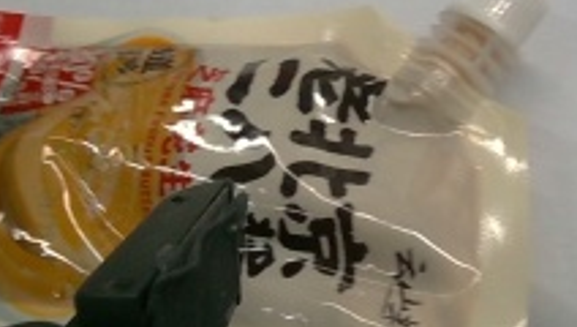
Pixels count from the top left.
The camera sees the spot at (x=542, y=25) at a depth of 15.6cm.
A string stretched from the spot at (x=420, y=175) to the spot at (x=374, y=175) would measure 1.0cm.
The spot at (x=270, y=224) has a depth from the camera of 12.5cm.
The range from the camera to the spot at (x=420, y=175) is 12.4cm.
